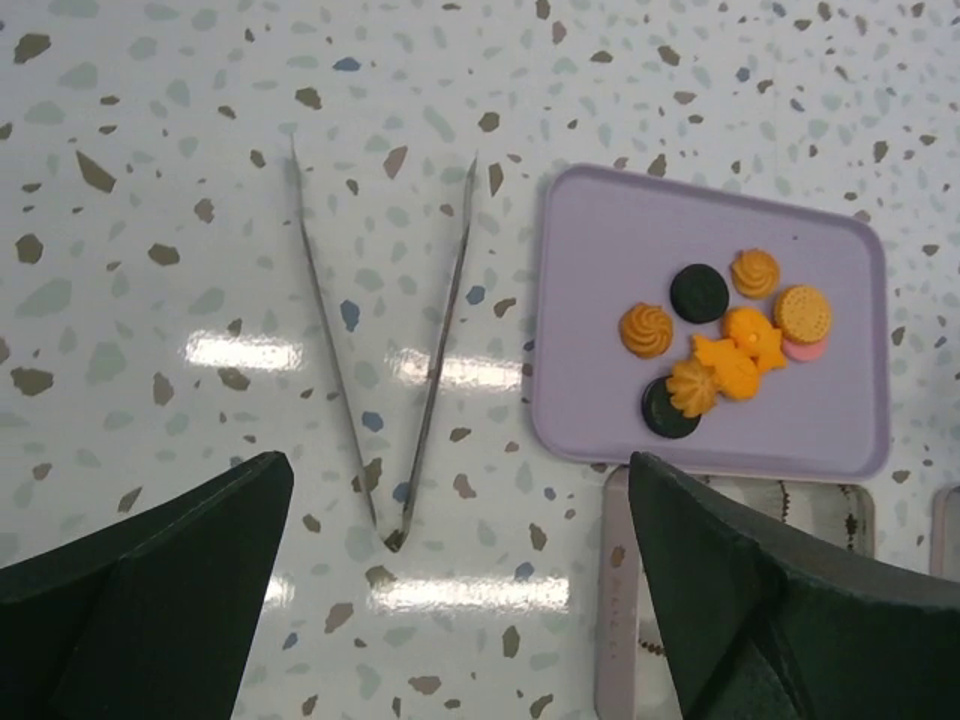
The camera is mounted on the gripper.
The gripper lines up with the orange flower cookie at (645, 326) by moving to the right.
For it to be horizontally centred in the picture, the black cookie at (698, 288) would have to travel to the left.
From the jaws, the purple tray at (621, 231) is off to the right as seen in the photo.
